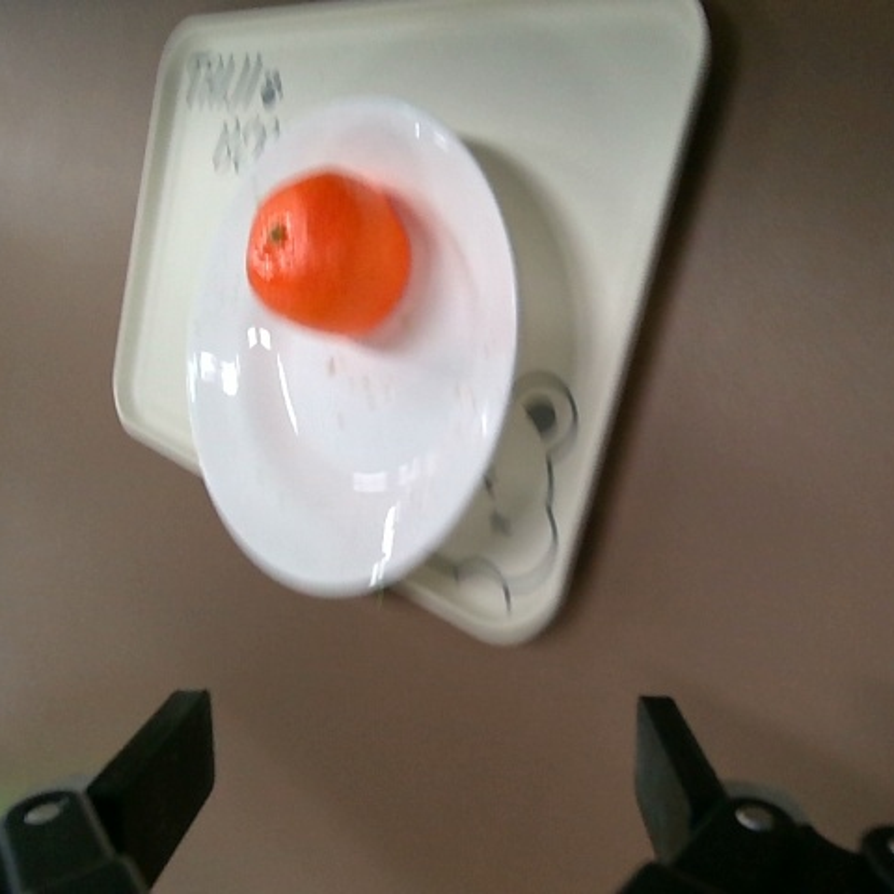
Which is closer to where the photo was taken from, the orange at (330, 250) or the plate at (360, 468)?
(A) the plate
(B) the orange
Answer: (B)
